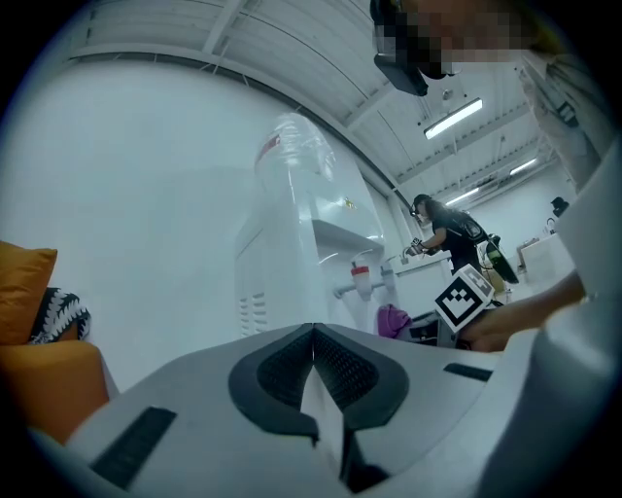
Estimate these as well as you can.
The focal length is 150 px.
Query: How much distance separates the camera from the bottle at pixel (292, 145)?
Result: 36.4 centimeters
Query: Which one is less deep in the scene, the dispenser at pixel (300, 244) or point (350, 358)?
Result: Point (350, 358)
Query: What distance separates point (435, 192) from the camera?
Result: 360.0 centimeters
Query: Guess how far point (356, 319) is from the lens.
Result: 22.5 centimeters
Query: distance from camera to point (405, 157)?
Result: 243.9 centimeters
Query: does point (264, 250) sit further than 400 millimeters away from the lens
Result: No
